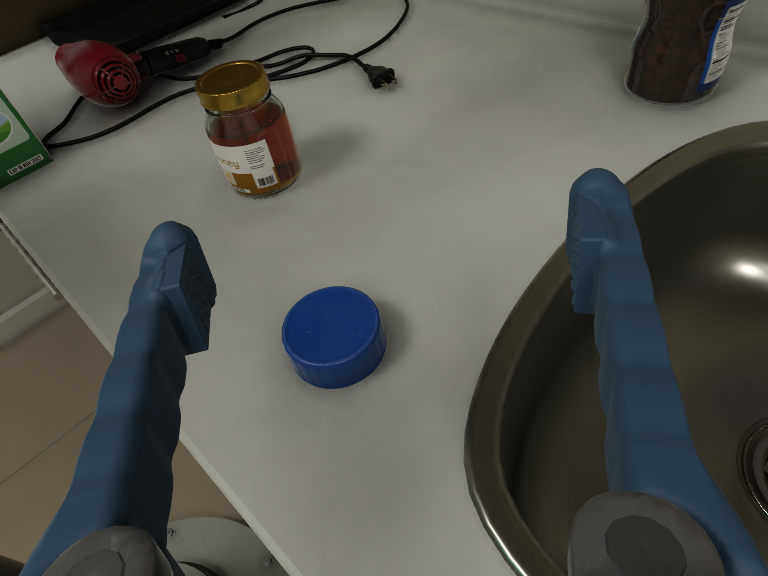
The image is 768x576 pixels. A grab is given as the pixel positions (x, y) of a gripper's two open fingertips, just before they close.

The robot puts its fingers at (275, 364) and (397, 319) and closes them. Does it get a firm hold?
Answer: Yes

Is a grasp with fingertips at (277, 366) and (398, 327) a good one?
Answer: Yes

